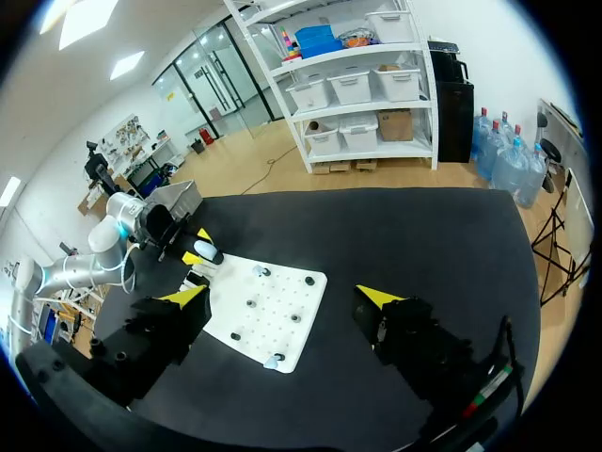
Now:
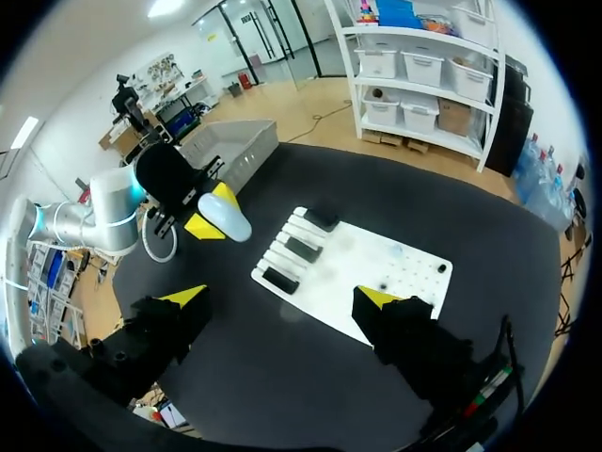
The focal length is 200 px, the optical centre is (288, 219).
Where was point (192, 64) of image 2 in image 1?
[156, 125]
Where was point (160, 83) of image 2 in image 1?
[128, 146]
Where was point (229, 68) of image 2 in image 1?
[191, 125]
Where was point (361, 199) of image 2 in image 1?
[249, 233]
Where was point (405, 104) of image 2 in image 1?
[344, 128]
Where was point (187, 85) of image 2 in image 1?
[153, 146]
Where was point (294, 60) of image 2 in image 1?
[246, 109]
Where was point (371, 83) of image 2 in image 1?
[307, 117]
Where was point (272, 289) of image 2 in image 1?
hidden
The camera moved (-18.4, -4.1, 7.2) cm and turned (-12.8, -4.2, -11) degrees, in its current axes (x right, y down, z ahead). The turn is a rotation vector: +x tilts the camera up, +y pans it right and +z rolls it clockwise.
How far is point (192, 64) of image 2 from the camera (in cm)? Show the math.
Same point in image 1: (156, 125)
Lens distortion: too large to triangulate
Depth ≈ 297.0 cm
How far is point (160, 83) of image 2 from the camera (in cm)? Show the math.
Same point in image 1: (128, 146)
Lens distortion: too large to triangulate
Depth ≈ 262.5 cm
